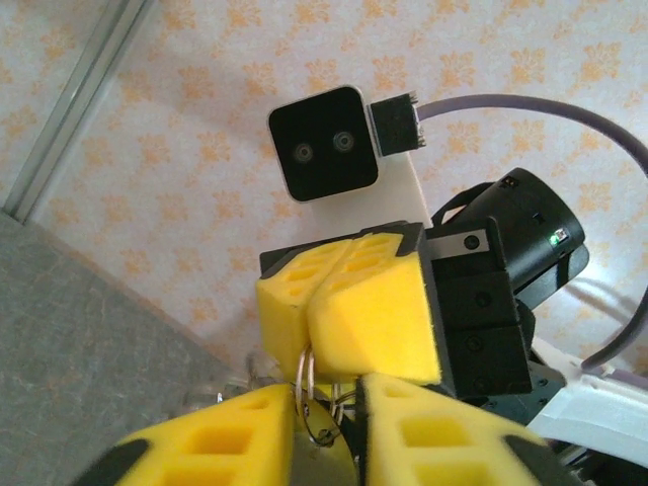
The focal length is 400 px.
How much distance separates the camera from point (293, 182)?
0.174 meters

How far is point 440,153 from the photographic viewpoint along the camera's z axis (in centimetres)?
59.5

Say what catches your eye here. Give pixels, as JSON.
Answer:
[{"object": "keyring", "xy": [307, 370]}]

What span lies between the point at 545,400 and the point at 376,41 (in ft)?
1.612

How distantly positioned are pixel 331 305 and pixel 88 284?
645 millimetres

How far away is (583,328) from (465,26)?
0.525m

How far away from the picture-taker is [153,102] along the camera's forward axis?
0.599 metres

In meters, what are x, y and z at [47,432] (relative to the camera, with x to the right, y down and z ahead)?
(-0.291, 0.202, 0.422)

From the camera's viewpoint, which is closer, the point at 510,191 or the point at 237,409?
the point at 237,409

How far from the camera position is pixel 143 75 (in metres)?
0.587

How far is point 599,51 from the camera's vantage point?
0.534m

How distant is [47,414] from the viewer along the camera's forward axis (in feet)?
1.430

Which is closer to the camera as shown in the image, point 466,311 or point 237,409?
point 237,409

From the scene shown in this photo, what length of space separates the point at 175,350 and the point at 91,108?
0.396 meters

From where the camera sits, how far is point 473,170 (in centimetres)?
60.0

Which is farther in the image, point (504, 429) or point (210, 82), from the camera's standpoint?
point (210, 82)

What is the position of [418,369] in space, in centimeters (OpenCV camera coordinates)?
(2.4, 3.0, 9.7)

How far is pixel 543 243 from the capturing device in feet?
0.690
